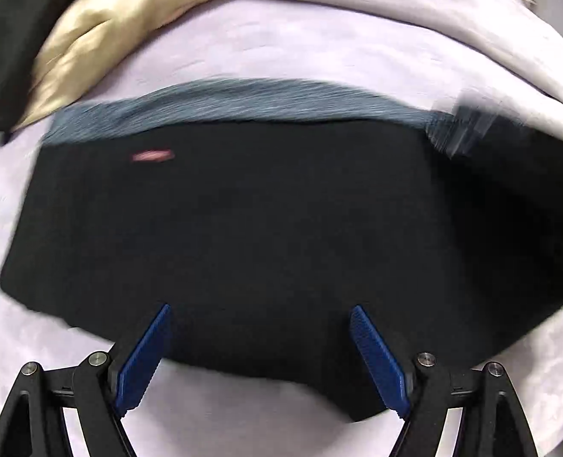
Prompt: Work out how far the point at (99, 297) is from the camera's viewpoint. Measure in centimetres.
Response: 11.5

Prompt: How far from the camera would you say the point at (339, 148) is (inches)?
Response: 5.3

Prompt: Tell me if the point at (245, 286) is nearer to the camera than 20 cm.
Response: yes

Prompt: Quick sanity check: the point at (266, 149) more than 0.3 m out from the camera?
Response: no

